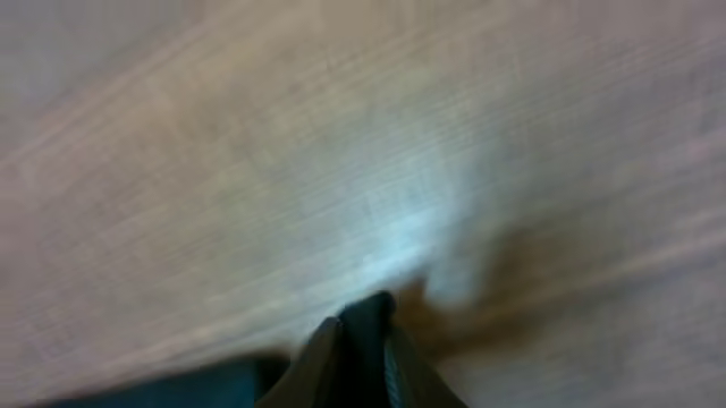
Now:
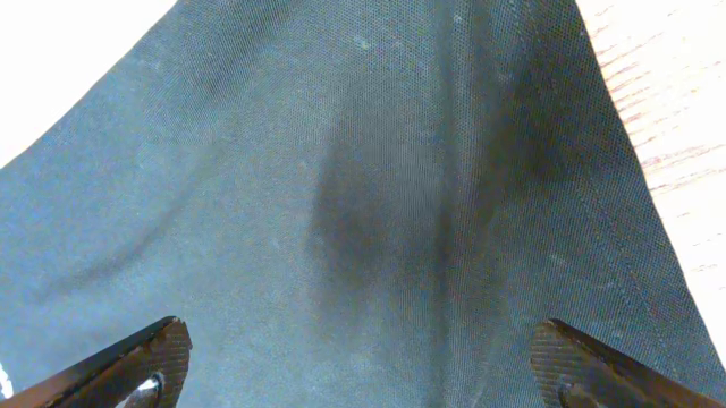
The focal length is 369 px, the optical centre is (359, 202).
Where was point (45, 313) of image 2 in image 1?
out of view
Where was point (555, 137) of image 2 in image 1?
out of view
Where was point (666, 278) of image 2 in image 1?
out of view
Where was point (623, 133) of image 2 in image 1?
out of view
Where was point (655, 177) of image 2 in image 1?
out of view
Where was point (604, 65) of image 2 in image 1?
out of view
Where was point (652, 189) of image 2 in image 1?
out of view
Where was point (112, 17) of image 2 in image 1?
[101, 282]
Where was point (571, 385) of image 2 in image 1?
on the gripper
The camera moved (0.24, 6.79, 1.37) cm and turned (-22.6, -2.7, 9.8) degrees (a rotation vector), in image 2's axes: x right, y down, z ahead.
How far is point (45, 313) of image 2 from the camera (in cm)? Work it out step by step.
Match in image 1: out of view, so can't triangulate
Estimated depth ≈ 24.0 cm
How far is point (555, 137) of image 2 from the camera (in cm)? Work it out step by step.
Match in image 1: out of view, so can't triangulate
Estimated depth ≈ 12.0 cm
